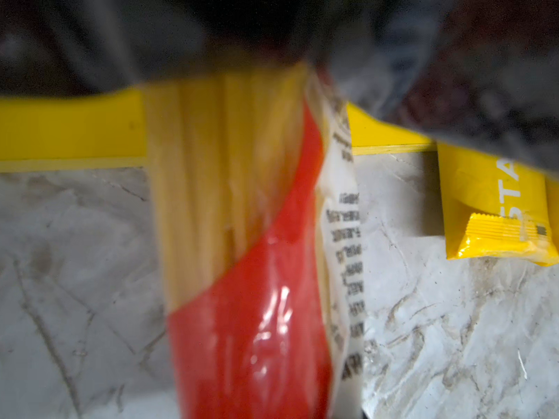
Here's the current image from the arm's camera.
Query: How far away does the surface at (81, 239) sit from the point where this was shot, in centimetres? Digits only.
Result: 11.3
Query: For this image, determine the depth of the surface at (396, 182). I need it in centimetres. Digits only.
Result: 16.4
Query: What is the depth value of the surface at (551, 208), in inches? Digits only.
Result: 5.9
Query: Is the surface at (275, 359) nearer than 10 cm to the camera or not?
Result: yep
